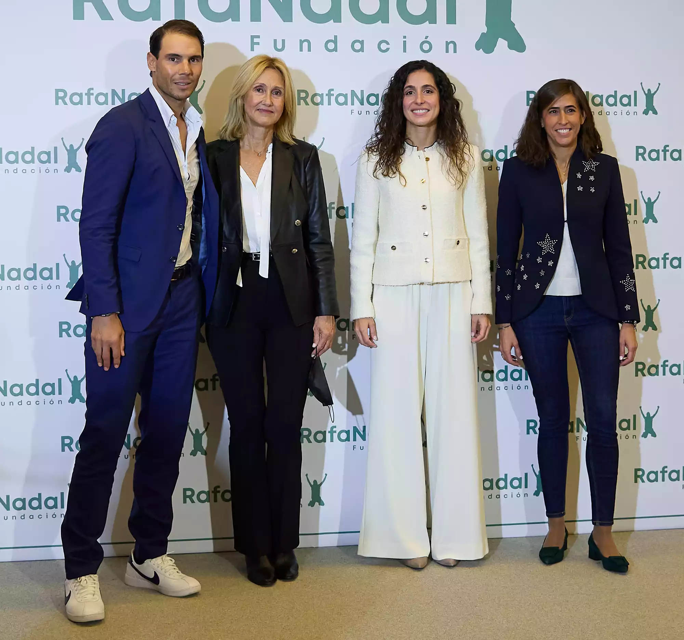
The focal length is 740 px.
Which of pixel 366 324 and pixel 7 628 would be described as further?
pixel 366 324

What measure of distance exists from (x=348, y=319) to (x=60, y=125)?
1.43 meters

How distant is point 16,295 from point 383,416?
1579 millimetres

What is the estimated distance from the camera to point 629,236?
9.78 ft

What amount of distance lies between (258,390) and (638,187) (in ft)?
6.39

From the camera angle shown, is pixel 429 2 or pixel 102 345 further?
pixel 429 2

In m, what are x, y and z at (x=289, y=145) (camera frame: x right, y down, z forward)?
(-0.20, -0.66, 2.80)

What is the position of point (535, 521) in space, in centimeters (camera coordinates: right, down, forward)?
(87, 91, 332)

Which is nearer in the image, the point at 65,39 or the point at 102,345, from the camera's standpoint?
the point at 102,345

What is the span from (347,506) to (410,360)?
80 centimetres

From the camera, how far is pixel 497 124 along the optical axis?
324 centimetres

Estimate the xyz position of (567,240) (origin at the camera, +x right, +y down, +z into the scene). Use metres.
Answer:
(0.88, -0.31, 2.89)

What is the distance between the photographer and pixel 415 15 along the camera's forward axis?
3.17m

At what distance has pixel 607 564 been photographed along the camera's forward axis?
287 centimetres

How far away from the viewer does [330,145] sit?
10.4ft

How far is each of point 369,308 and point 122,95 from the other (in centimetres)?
133

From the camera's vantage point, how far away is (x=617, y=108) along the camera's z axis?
10.8 feet

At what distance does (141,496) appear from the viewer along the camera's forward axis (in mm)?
2691

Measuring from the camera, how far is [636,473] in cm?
339

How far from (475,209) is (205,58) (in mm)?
1277

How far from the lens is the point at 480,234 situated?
291 cm
